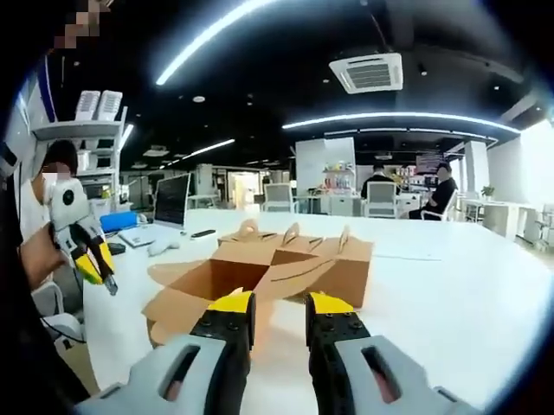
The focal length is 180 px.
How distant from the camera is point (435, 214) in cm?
151.7

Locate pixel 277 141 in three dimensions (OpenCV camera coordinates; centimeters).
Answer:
(-8.2, -194.0, 504.3)

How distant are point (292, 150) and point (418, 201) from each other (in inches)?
144.20

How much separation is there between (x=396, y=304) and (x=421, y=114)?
4053 mm

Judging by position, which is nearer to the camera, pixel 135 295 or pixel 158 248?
pixel 135 295

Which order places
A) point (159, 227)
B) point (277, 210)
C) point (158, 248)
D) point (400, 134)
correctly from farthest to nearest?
1. point (400, 134)
2. point (277, 210)
3. point (159, 227)
4. point (158, 248)

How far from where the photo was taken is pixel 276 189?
2895 millimetres

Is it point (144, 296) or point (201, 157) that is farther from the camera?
point (201, 157)

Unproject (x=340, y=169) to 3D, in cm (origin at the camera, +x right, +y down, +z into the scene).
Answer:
(131.3, -85.8, 377.2)

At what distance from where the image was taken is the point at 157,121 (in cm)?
305.1

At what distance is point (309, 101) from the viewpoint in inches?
115.05

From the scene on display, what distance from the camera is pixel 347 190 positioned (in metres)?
3.58

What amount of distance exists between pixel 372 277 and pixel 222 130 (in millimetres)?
4732

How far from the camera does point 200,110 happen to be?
3.05 m

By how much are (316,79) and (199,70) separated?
1.72 m

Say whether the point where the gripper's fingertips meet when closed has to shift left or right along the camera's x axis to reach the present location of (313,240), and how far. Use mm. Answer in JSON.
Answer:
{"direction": "right", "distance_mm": 49}

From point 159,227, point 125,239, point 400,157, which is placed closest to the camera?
point 125,239

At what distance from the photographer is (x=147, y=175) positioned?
456.6 cm

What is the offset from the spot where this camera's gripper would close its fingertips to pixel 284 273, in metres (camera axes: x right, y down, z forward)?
(-0.007, 0.017, 0.066)

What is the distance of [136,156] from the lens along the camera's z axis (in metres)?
4.25

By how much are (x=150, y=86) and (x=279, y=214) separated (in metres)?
2.94

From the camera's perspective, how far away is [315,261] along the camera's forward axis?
0.19m

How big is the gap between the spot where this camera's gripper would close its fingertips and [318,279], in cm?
15.7

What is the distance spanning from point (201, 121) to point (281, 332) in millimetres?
4354

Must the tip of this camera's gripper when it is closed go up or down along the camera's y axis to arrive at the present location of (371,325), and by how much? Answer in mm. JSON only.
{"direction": "down", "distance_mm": 103}

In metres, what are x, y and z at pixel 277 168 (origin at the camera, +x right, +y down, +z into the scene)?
(-0.082, -1.164, 5.202)

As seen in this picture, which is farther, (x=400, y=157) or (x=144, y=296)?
(x=400, y=157)
